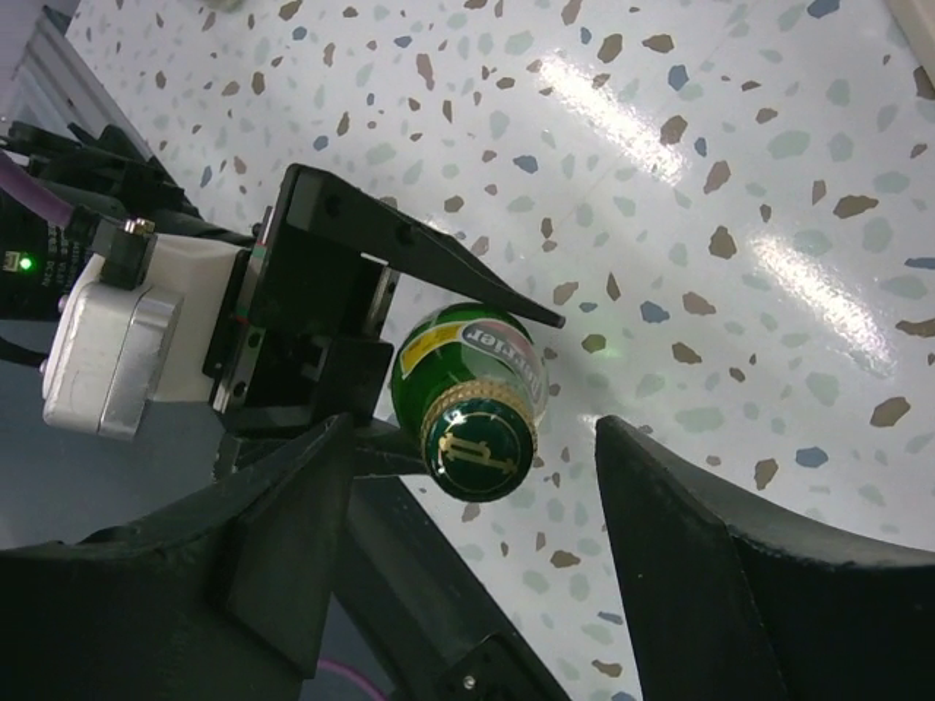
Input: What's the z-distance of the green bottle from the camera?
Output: Around 15 cm
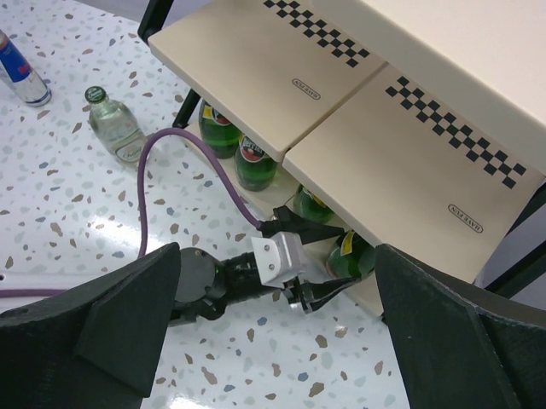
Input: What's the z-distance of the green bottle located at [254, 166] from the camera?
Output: Around 49 cm
